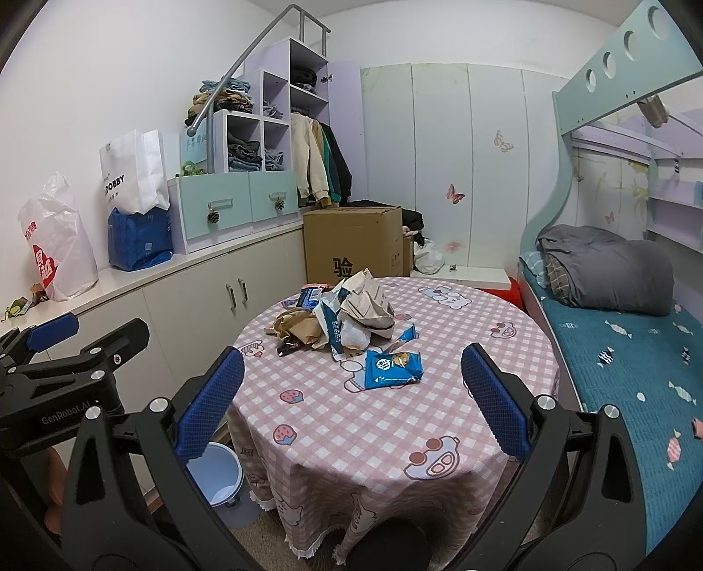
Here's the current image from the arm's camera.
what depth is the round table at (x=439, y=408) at About 28.5 cm
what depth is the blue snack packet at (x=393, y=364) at About 35.9 cm
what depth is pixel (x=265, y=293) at About 118.3 cm
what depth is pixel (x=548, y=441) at About 4.7 cm
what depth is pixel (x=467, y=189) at About 166.2 cm
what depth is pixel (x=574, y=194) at About 133.5 cm
